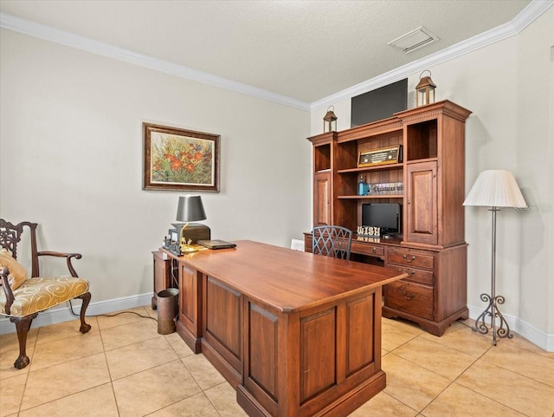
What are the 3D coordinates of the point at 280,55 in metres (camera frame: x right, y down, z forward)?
(0.03, -1.72, 3.28)

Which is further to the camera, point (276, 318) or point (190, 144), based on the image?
point (190, 144)

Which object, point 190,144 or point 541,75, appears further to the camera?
point 190,144

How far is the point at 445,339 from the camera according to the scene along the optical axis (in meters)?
2.57

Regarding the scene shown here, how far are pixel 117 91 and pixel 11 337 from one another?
257 centimetres

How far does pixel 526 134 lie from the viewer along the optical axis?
2592mm

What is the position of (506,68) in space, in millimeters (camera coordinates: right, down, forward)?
(2183, -1332, 2764)

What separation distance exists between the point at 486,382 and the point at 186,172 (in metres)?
3.43

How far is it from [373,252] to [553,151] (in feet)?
5.70

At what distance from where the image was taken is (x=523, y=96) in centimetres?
263

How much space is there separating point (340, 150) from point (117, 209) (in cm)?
284

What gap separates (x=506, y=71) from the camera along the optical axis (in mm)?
2766

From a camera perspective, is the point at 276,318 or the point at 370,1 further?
the point at 370,1

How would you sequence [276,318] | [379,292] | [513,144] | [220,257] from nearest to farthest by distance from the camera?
[276,318] < [379,292] < [220,257] < [513,144]

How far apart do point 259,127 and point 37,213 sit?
282cm

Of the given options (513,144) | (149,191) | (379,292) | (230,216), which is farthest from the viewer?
(230,216)

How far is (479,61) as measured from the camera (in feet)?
9.65

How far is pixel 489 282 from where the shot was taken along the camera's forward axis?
2.89 m

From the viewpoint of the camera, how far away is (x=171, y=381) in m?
1.98

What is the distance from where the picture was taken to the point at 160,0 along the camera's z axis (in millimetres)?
2391

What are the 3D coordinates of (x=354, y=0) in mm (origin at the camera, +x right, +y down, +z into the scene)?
(638, -1711, 2396)

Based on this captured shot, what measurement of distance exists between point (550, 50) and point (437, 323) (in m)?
2.48

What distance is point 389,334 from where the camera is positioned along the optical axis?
106 inches
